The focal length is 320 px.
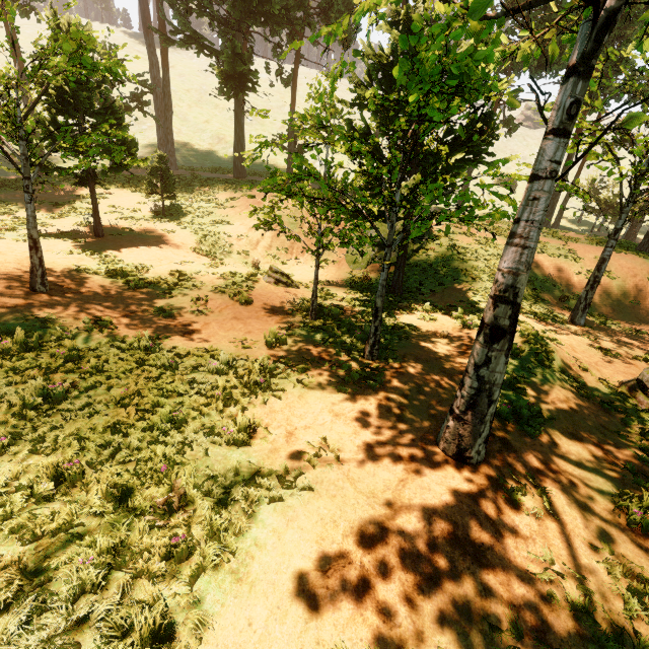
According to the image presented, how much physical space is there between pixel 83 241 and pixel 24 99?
2024 centimetres

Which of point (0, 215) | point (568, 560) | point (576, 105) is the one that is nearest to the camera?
point (576, 105)

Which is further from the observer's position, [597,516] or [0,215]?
[0,215]

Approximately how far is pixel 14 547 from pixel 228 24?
117ft

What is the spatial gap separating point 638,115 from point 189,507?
743 cm

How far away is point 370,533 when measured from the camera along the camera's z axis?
4.31 metres

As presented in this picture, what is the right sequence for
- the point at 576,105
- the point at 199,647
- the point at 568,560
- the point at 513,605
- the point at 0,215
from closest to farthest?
the point at 199,647 < the point at 513,605 < the point at 576,105 < the point at 568,560 < the point at 0,215

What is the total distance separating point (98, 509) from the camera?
13.4 ft

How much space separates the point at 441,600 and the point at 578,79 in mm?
6551

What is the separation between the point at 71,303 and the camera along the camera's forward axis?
9.94m

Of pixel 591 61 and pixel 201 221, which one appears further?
pixel 201 221

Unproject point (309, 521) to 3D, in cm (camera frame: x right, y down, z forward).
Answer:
(-19, 261, 430)

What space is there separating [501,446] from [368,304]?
337 inches

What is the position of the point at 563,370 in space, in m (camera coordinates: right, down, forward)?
(7.20, 1.39, 9.79)

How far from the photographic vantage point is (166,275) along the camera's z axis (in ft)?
44.2

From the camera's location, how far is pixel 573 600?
4.04m

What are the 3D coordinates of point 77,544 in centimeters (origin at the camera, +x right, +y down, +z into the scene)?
(-270, 240, 355)

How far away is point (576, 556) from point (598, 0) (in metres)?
6.95

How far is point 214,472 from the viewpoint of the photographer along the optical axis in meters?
4.75

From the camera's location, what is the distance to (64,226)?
17.0 m

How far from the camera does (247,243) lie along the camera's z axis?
19.4 metres

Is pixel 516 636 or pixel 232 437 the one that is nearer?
pixel 516 636

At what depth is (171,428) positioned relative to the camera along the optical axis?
5.71 metres
